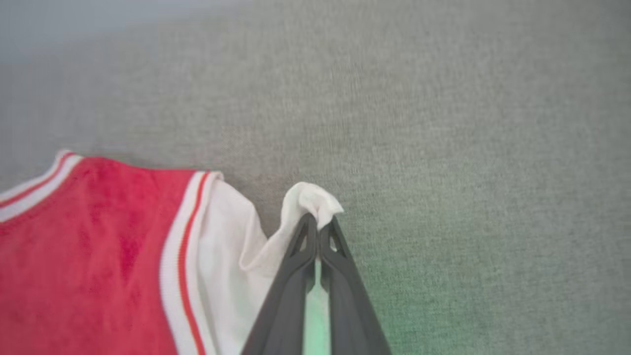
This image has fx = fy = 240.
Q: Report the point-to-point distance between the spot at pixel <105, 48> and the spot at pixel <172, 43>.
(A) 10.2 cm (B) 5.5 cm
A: B
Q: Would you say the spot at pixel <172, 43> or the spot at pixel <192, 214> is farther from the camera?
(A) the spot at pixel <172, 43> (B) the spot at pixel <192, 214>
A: A
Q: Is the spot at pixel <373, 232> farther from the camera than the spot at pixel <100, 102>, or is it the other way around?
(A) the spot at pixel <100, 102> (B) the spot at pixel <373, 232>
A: A
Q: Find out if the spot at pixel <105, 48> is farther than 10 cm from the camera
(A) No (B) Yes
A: B
